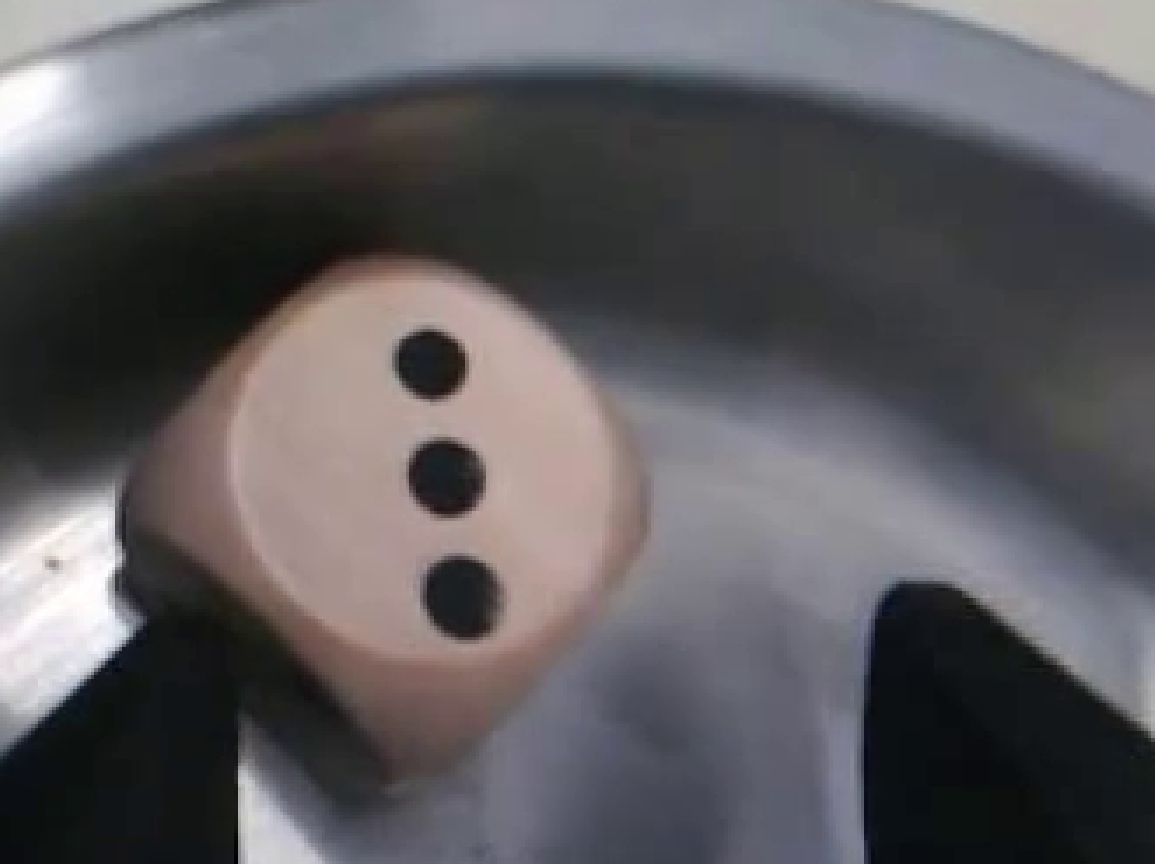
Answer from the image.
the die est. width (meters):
0.030
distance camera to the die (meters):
0.116
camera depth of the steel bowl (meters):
0.119
